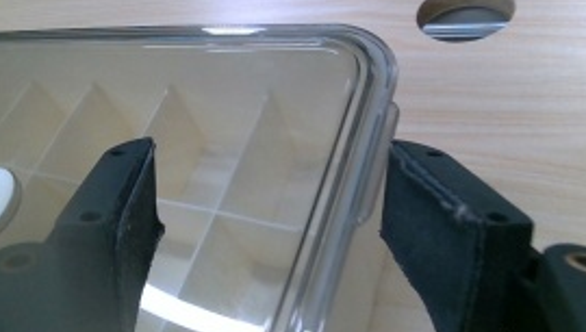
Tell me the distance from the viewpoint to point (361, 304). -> 17.6cm.
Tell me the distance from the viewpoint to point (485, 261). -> 7.2cm.
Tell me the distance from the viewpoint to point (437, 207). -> 7.9cm.
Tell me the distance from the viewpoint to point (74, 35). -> 23.4cm.
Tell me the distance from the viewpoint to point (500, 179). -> 21.4cm.
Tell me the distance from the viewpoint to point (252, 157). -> 20.6cm.
